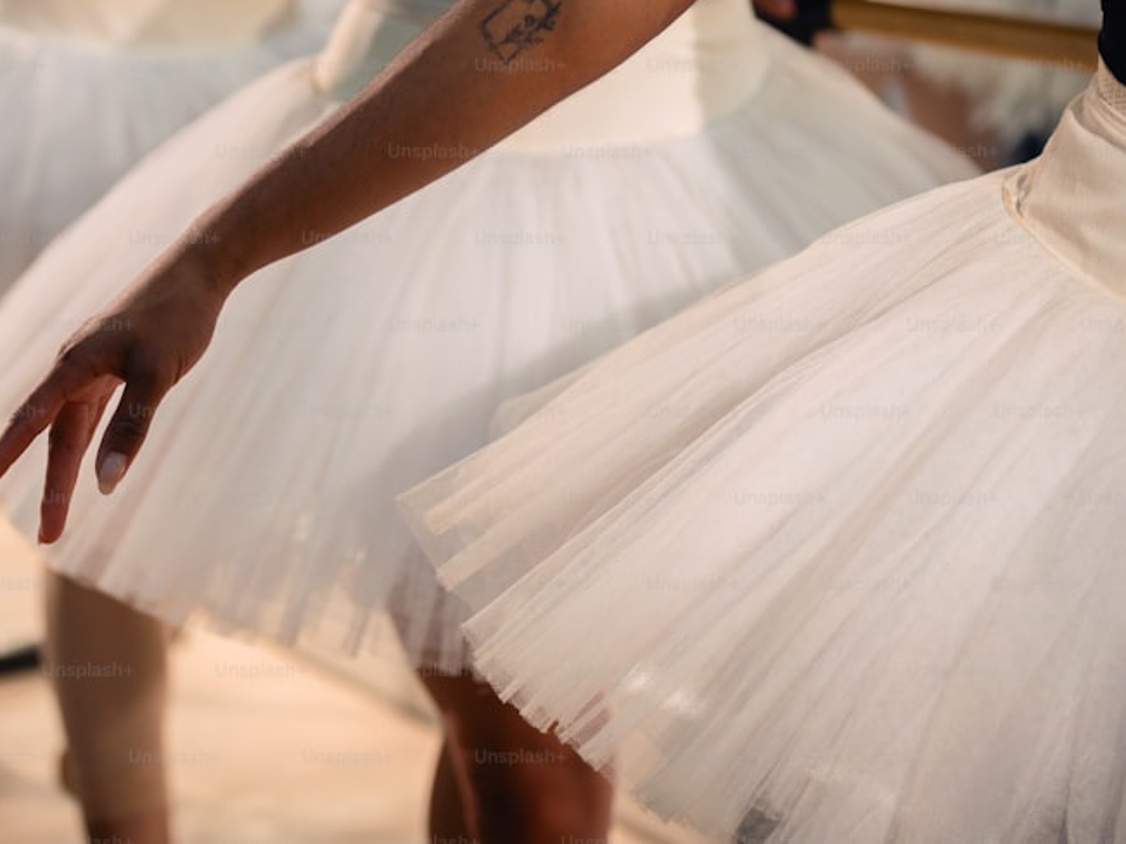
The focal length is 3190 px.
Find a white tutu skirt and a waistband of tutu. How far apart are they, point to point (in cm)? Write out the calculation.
White tutu skirt: at (422, 308), depth ≈ 247.3 cm
Waistband of tutu: at (599, 109), depth ≈ 253.3 cm
Difference across the image ≈ 21.3 cm
Depth difference = 253.3 − 247.3 = 6.0 cm
Total distance = √(difference across the image² + depth difference²) = √(21.3² + 6.0²) = 22.1 cm
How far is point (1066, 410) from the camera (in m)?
2.07
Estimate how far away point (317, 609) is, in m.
2.44
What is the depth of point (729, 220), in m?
2.51
